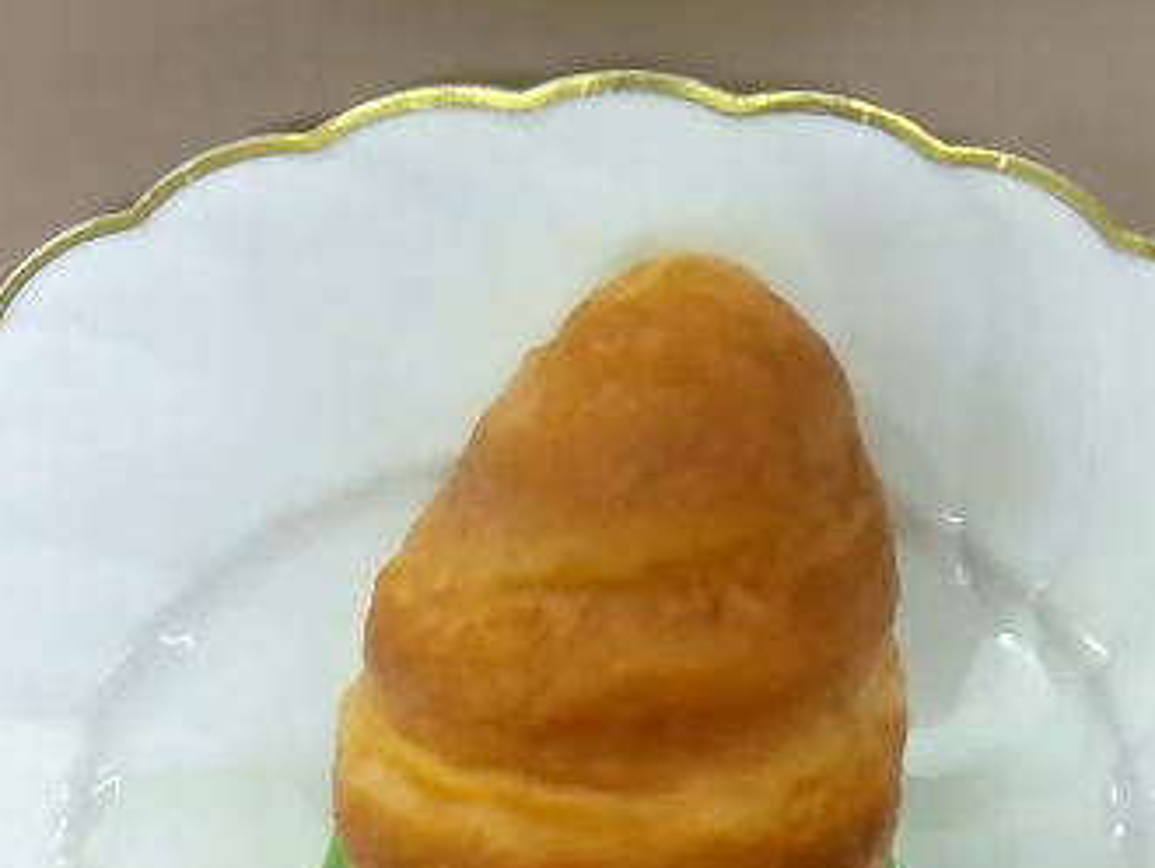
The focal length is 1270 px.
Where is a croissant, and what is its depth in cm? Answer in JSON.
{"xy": [621, 743], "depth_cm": 10.8}
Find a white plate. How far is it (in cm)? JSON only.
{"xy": [120, 516], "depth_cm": 13.2}
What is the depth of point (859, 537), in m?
0.112
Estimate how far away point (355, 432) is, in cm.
12.7
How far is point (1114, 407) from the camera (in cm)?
11.9
